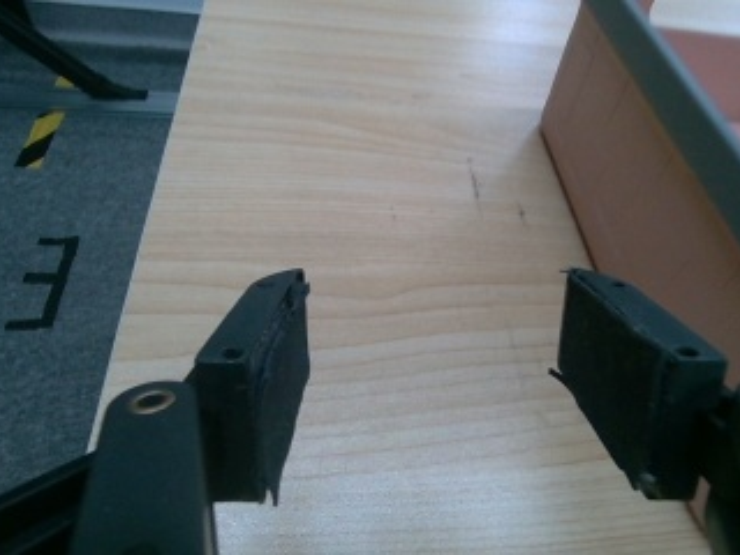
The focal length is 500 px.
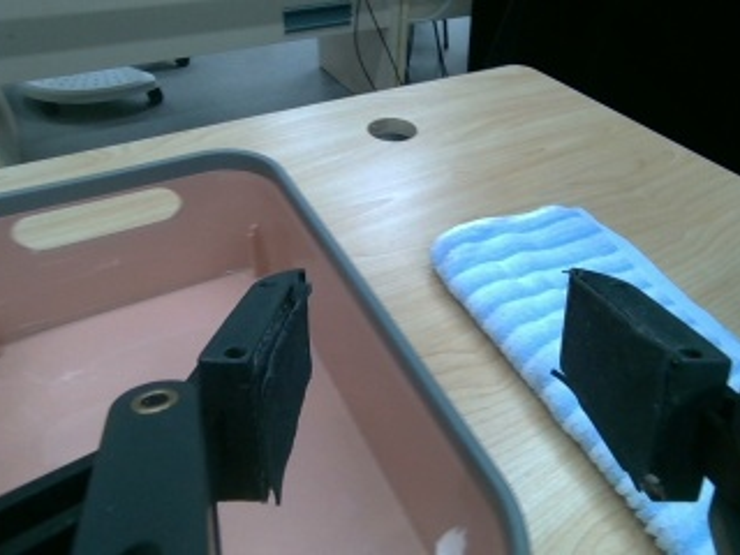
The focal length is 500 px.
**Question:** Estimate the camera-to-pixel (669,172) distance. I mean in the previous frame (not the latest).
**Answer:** 0.168 m

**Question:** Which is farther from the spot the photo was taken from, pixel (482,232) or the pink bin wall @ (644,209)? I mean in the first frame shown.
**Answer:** pixel (482,232)

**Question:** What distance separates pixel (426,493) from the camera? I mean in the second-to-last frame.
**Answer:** 0.159 m

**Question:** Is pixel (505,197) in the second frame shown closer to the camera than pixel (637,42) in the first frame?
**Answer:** no

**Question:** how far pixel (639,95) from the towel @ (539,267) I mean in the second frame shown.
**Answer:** 0.998 m

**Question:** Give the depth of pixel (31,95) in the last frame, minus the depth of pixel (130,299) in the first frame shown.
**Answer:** 1.443 m

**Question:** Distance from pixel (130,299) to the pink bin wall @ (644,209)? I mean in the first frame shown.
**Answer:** 0.197 m

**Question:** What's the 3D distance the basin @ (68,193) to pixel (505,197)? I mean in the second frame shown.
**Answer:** 0.311 m

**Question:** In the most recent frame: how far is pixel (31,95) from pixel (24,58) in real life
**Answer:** 0.574 m

